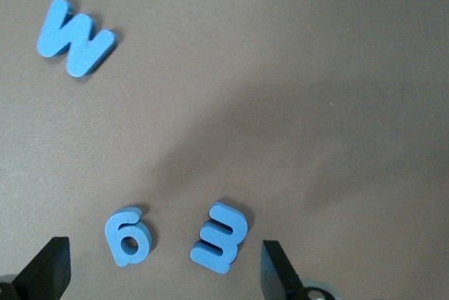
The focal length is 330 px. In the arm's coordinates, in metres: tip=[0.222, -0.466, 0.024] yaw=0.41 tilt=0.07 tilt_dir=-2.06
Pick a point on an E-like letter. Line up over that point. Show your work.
E-like letter: pixel (218, 236)
Spot straight below the gripper: (172, 228)
Gap right in the image: about 0.027 m
Gap up in the image: about -0.002 m
Image right, in the arm's axes = (cos(yaw), sin(yaw)) = (cos(0.41), sin(0.41)) = (0.917, 0.399)
Image up, in the arm's axes = (-sin(yaw), cos(yaw)) = (-0.399, 0.917)
Move = gap right * image right + gap up * image up = 0.027 * (0.917, 0.399) + (-0.002) * (-0.399, 0.917) = (0.026, 0.009) m
New position = tip + move = (0.222, -0.466) + (0.026, 0.009) = (0.248, -0.457) m
Length of the move = sqrt(0.026^2 + 0.009^2) = 0.028 m
Lined up already (within 0.02 m)? 0.028 >= 0.02, so no
